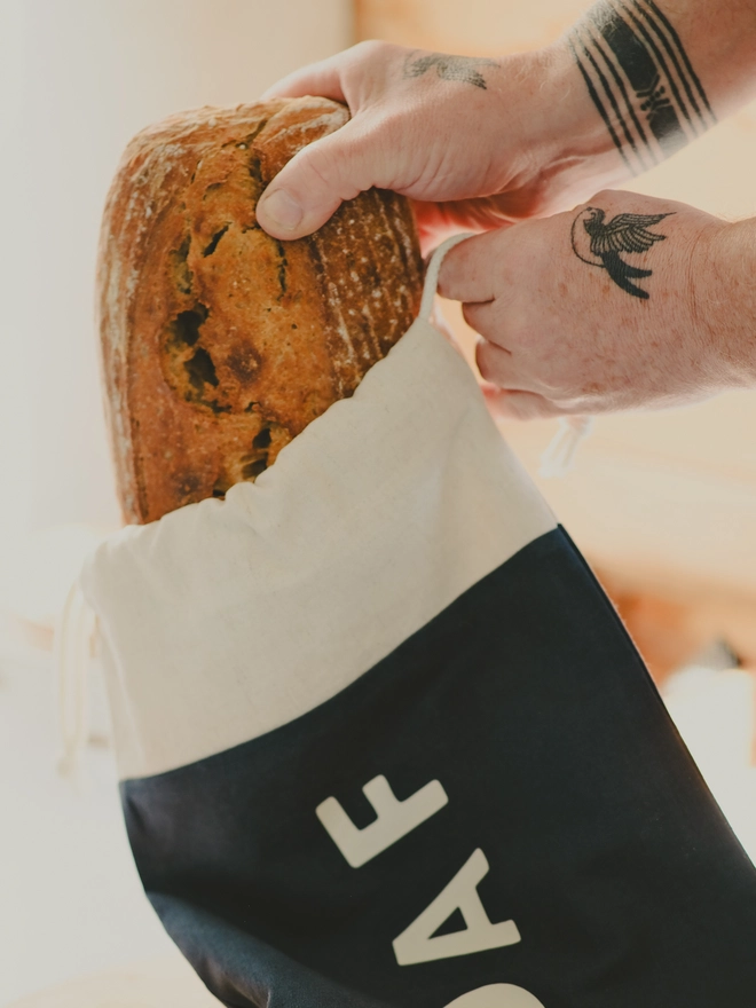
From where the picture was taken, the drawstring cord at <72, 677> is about 46.5 cm away.
